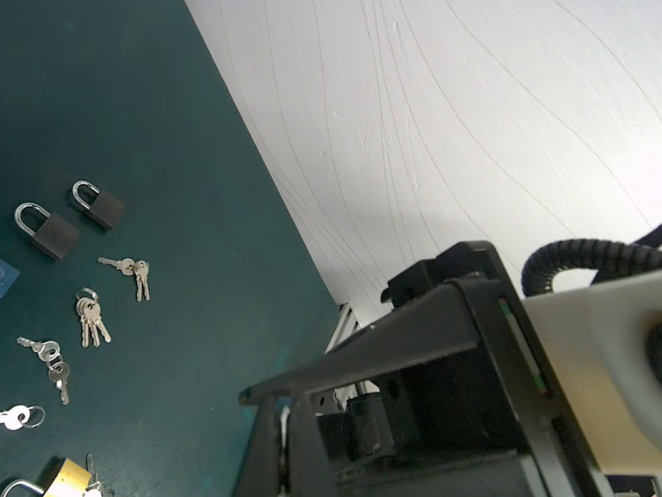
A stop to keep the key @ (x=58, y=371) from being dragged toward the gripper should go on which side of the key @ (x=58, y=371), right or left, in the camera's view?
(a) right
(b) left
a

Stitching this image onto the right end of a panorama, would the brass padlock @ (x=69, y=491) sit nearer the stitch line than the far edge?
(a) yes
(b) no
a

